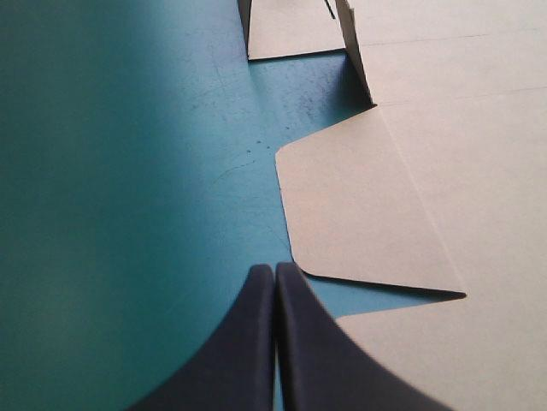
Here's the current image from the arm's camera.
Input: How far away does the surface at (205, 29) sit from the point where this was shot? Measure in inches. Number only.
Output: 19.1
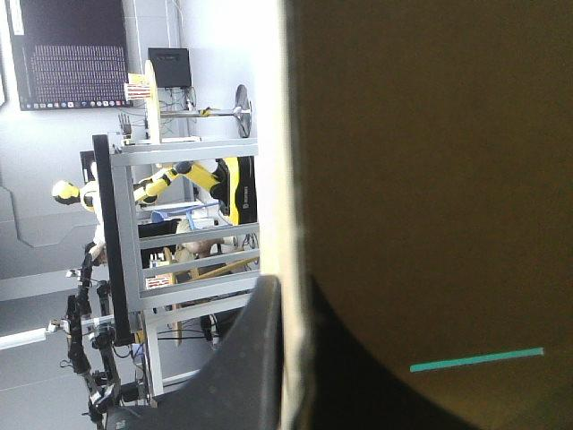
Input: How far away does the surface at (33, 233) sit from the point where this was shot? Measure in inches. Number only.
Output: 204.2
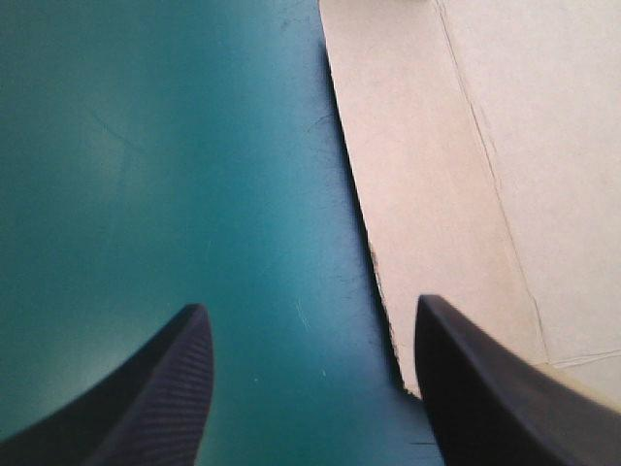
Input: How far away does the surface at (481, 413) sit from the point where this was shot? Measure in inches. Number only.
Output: 3.1
